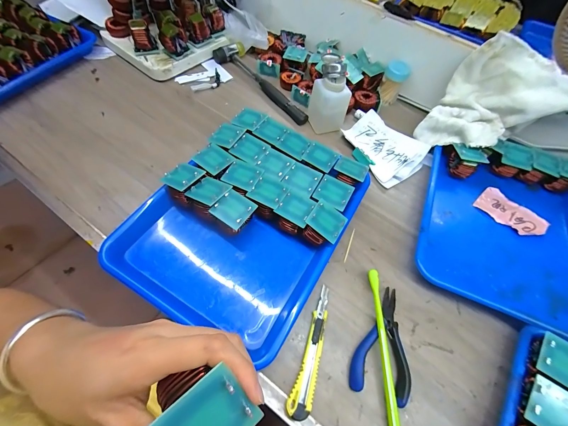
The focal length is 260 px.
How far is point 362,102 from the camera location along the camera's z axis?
1.741ft

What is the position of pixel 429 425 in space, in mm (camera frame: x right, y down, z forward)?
(157, 229, 282)

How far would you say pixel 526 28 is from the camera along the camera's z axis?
801 mm

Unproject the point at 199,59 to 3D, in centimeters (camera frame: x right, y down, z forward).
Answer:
(-18.3, -33.5, 57.1)

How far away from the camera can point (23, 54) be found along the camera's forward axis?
0.479 meters

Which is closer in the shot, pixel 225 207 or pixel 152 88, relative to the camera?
pixel 225 207

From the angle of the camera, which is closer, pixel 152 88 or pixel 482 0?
pixel 152 88

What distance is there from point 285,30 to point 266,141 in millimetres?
374

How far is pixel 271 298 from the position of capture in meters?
0.331

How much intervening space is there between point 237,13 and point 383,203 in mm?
559

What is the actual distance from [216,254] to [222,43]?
1.635ft

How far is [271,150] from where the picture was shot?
401mm

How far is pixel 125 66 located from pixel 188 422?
681 mm

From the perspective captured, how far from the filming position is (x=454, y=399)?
296 millimetres

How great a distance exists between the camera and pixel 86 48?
0.554 meters

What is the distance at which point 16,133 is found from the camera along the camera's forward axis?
0.438 meters

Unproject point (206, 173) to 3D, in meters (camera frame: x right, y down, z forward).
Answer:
(-0.110, -0.057, 0.372)

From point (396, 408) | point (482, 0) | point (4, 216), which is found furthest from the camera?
point (4, 216)

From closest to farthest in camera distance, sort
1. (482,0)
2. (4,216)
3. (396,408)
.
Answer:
(396,408) → (482,0) → (4,216)

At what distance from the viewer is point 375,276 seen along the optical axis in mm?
341

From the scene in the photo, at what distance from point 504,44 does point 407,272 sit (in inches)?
15.32

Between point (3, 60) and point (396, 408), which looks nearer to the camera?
point (396, 408)

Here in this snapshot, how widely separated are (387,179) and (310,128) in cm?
17.8
